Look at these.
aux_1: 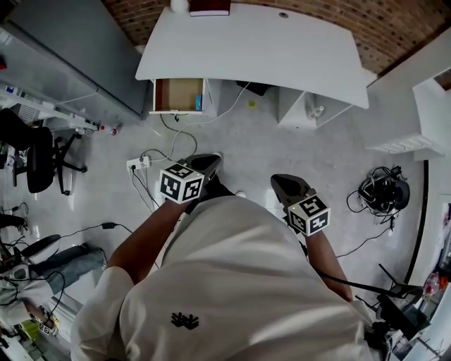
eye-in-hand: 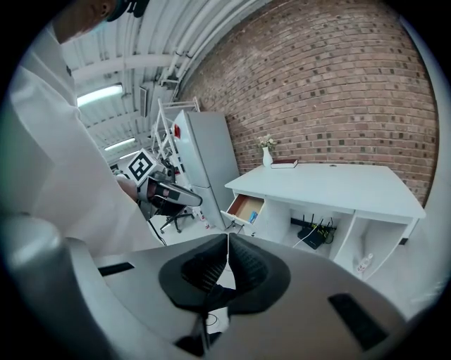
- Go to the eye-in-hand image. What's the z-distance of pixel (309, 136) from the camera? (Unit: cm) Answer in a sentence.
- The camera is 79.5 cm from pixel (309, 136).
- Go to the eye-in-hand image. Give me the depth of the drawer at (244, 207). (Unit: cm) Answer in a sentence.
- Its depth is about 98.2 cm.
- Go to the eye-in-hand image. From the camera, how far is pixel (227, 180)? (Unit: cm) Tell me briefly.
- About 146.0 cm.
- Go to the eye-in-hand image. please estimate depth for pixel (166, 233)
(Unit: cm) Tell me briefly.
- Depth: 174.0 cm.
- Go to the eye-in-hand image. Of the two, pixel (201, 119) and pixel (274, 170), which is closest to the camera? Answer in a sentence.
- Pixel (274, 170) is the nearer one.
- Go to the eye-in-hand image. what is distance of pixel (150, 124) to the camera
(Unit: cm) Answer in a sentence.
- It's roughly 365.9 cm from the lens.
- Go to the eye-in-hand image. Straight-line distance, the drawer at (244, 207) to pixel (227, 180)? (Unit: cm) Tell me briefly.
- Around 56.0 cm.
